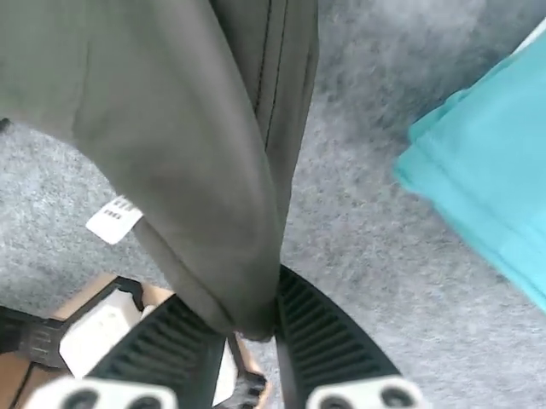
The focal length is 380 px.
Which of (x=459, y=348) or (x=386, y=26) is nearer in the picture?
(x=386, y=26)

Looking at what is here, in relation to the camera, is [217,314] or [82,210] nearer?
[217,314]

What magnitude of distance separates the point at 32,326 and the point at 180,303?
20.4cm

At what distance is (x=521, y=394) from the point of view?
0.265 meters

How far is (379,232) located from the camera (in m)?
0.211

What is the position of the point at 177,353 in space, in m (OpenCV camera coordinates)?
(-0.024, 0.034, 0.089)

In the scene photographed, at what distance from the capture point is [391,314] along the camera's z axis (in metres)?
0.236

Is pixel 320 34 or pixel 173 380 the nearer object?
pixel 173 380

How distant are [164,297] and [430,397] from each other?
0.195 meters

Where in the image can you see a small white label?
[113,218]

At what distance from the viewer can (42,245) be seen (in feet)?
0.728

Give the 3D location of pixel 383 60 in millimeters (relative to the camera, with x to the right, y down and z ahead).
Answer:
(46, -65, 172)

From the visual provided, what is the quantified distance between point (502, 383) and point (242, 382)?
17.6cm

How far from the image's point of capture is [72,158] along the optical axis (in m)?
0.197

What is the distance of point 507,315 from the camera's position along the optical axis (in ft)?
0.767

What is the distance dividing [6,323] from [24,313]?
0.013 m

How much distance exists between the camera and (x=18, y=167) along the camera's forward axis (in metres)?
0.201

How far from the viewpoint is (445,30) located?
16.6 cm
